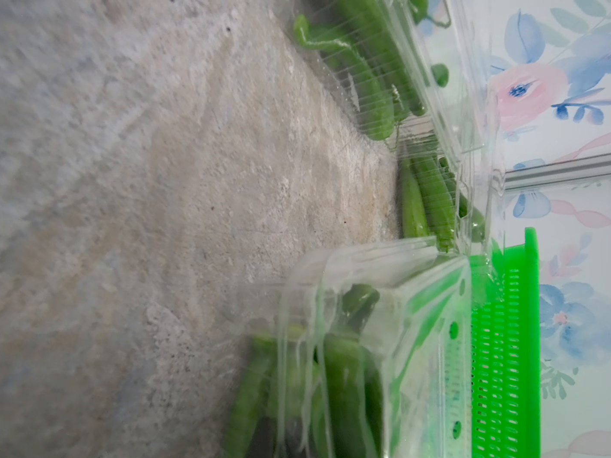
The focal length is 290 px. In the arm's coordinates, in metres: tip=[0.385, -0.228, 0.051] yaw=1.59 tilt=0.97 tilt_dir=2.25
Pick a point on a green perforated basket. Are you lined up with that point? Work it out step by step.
Green perforated basket: at (505, 320)
Going straight down, the gripper lands at: (216, 399)
Offset right in the picture ≈ 0.309 m
Offset up in the picture ≈ 0.006 m
Picture right, in the arm's axes = (cos(yaw), sin(yaw)) = (cos(1.59), sin(1.59)) = (-0.019, 1.000)
Picture up, in the arm's axes = (-sin(yaw), cos(yaw)) = (-1.000, -0.019)
Move = offset right * picture right + offset up * picture up = 0.309 * (-0.019, 1.000) + 0.006 * (-1.000, -0.019) = (-0.012, 0.309) m
New position = tip + move = (0.385, -0.228) + (-0.012, 0.309) = (0.373, 0.081) m
Length of the move = sqrt((-0.012)^2 + 0.309^2) = 0.309 m
Lined up (within 0.02 m)? 0.309 >= 0.02, so no
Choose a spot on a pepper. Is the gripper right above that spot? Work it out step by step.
Pepper: at (330, 40)
Going straight down, the gripper lands at: (216, 399)
Offset right in the picture ≈ 0.056 m
Offset up in the picture ≈ 0.167 m
Picture right, in the arm's axes = (cos(yaw), sin(yaw)) = (cos(1.59), sin(1.59)) = (-0.019, 1.000)
Picture up, in the arm's axes = (-sin(yaw), cos(yaw)) = (-1.000, -0.019)
Move = offset right * picture right + offset up * picture up = 0.056 * (-0.019, 1.000) + 0.167 * (-1.000, -0.019) = (-0.168, 0.053) m
New position = tip + move = (0.385, -0.228) + (-0.168, 0.053) = (0.217, -0.175) m
Length of the move = sqrt((-0.168)^2 + 0.053^2) = 0.176 m
Lined up (within 0.02 m)? 0.176 >= 0.02, so no
